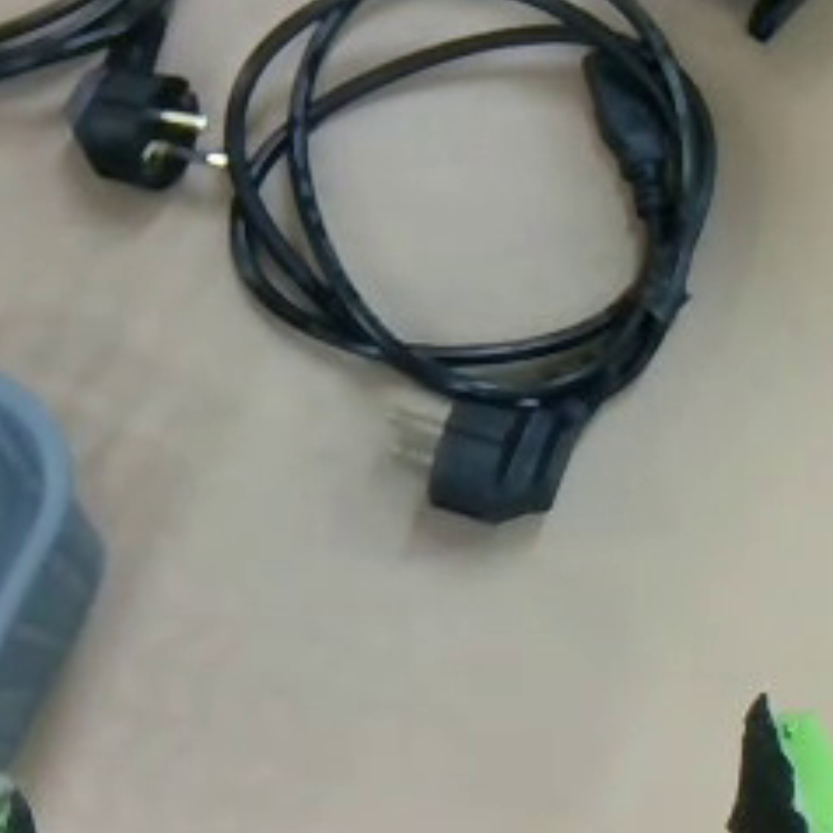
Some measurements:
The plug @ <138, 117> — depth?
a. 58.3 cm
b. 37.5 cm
b
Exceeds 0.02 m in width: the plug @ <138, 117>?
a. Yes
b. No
a
